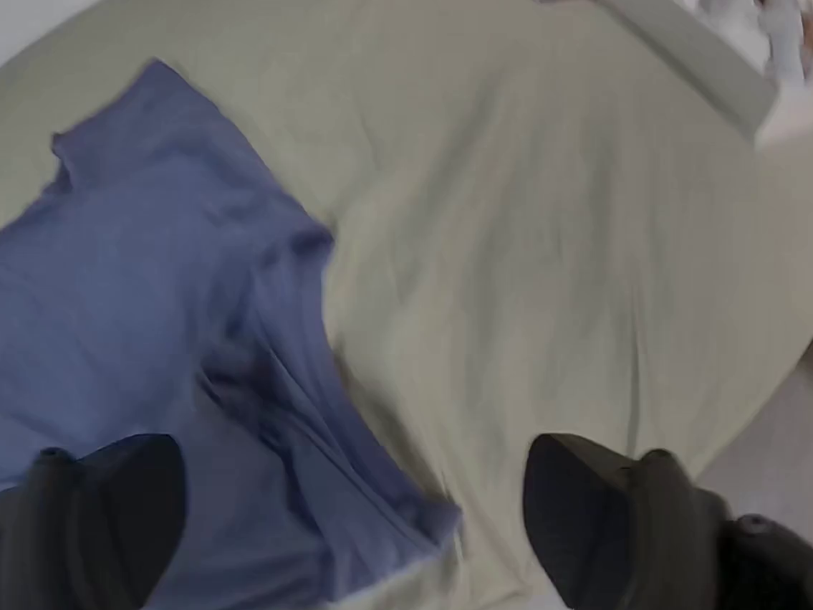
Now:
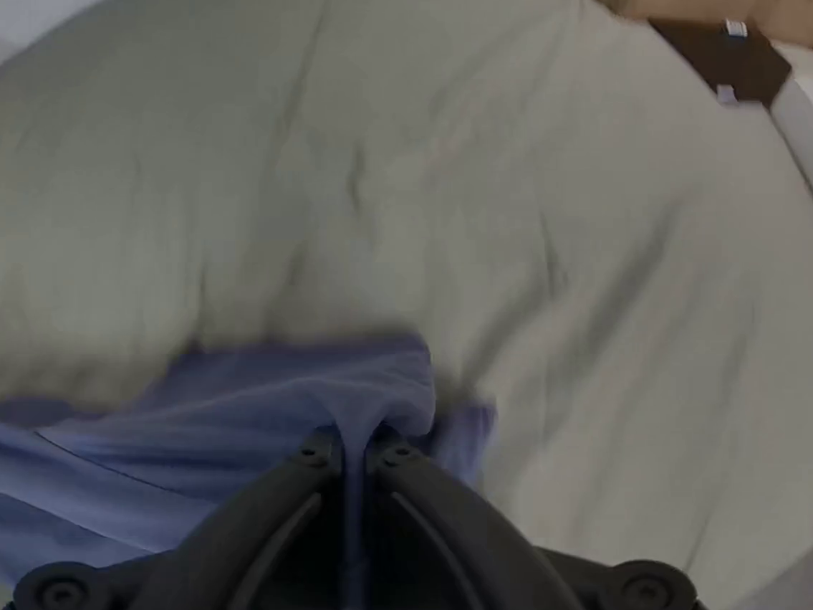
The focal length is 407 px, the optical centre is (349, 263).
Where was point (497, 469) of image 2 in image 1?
[358, 336]
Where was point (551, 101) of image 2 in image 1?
[366, 34]
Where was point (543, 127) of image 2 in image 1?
[358, 54]
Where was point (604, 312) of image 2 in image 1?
[437, 171]
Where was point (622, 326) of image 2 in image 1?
[459, 179]
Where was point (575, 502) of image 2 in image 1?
[458, 351]
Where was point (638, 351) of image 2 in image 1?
[483, 195]
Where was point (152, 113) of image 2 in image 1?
[31, 147]
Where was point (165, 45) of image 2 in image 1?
[40, 93]
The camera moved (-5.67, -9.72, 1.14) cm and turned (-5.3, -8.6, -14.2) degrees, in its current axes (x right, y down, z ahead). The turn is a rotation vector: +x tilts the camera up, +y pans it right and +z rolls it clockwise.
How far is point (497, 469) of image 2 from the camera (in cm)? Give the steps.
In image 1: (358, 336)
Lens distortion: too large to triangulate
Depth ≈ 21.0 cm
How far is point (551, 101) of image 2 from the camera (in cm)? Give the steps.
In image 1: (366, 34)
Lens distortion: too large to triangulate
Depth ≈ 32.8 cm
